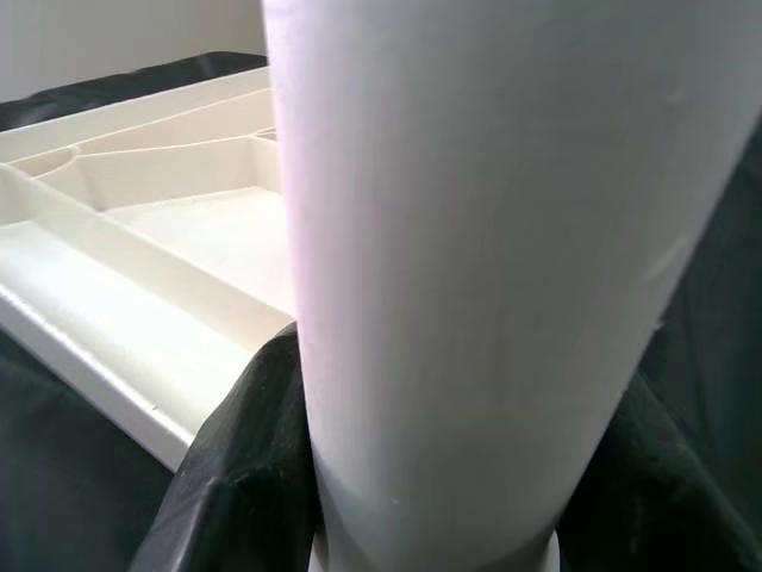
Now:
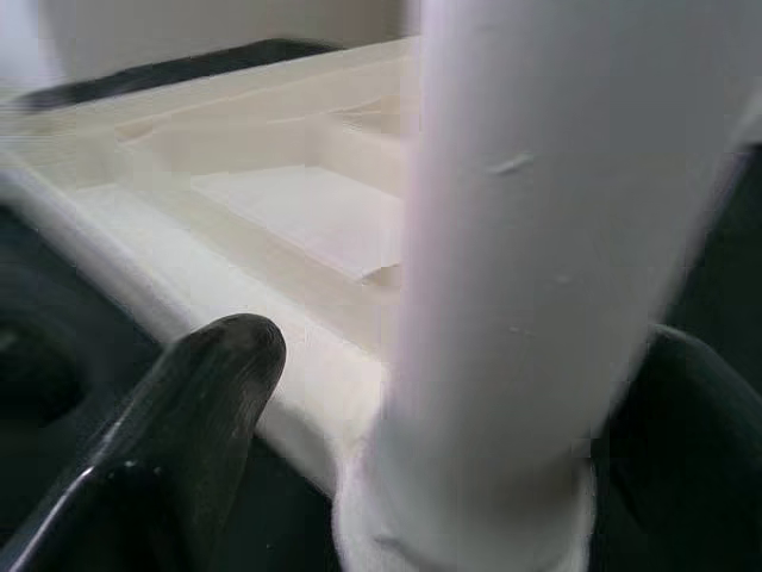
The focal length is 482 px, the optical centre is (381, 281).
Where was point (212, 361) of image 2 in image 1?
on the gripper
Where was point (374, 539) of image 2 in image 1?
out of view
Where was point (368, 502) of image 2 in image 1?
out of view
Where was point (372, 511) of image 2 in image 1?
out of view
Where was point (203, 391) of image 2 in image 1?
on the gripper
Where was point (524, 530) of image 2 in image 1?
out of view
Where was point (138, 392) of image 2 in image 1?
on the gripper
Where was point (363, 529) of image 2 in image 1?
out of view
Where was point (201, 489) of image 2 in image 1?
on the gripper
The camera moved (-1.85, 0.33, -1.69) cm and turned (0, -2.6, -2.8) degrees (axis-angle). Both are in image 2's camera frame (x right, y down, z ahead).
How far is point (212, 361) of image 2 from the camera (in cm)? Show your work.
Same point in image 1: it moves with the camera, so can't triangulate
Depth ≈ 7.0 cm
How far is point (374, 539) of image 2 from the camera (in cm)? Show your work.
Same point in image 1: out of view, so can't triangulate
Depth ≈ 7.3 cm
